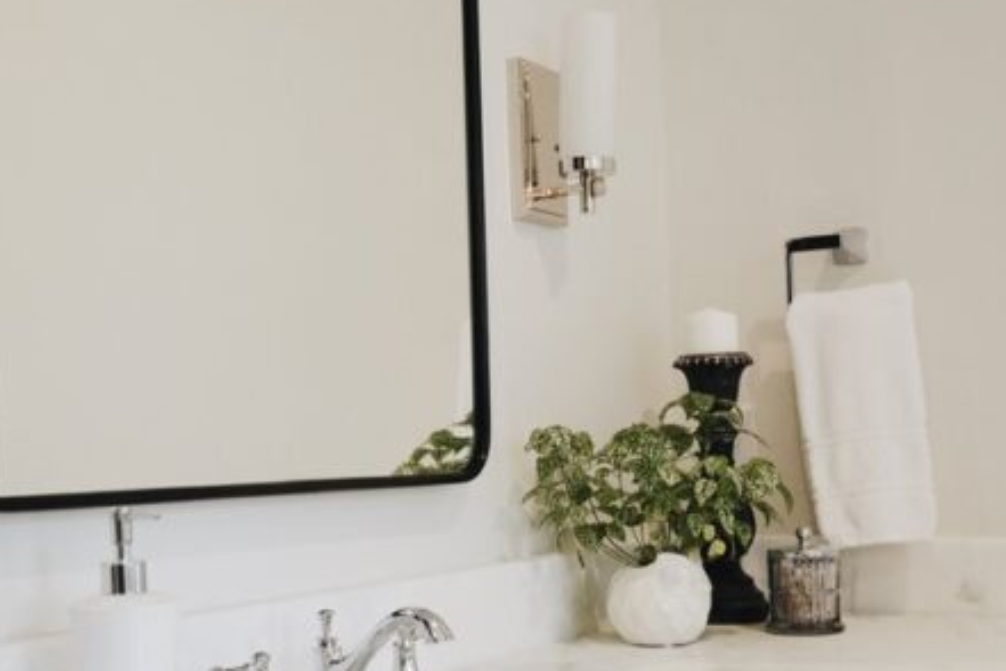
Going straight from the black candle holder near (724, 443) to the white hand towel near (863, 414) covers 16 cm.
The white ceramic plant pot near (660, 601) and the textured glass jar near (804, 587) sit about 17 cm from each other.
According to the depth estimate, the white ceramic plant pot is 209 cm from the camera.
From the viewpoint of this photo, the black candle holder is 224 cm away.
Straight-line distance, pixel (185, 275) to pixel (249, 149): 14 cm.
